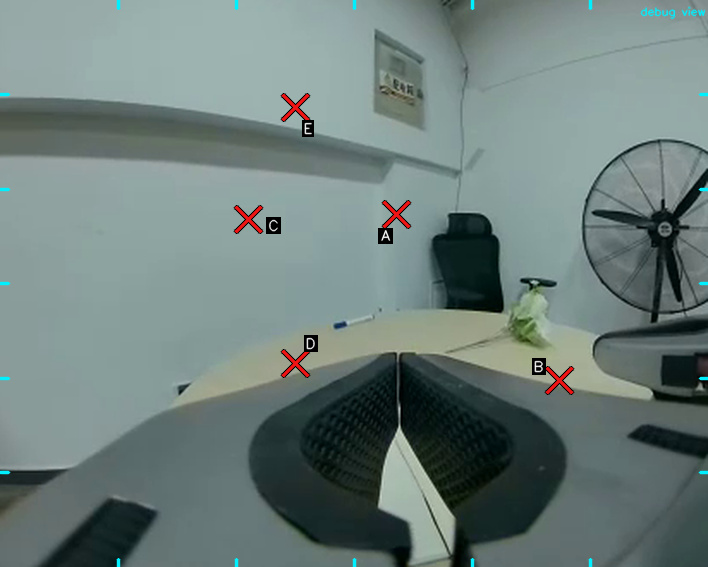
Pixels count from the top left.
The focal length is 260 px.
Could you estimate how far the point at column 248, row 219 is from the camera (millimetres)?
1098
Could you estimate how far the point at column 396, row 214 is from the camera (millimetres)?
1477
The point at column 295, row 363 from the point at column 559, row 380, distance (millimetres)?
591
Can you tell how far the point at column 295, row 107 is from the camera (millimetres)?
952
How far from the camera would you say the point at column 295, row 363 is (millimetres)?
642
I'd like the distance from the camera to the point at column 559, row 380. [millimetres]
440
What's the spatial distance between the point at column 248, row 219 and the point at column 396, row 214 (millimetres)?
821
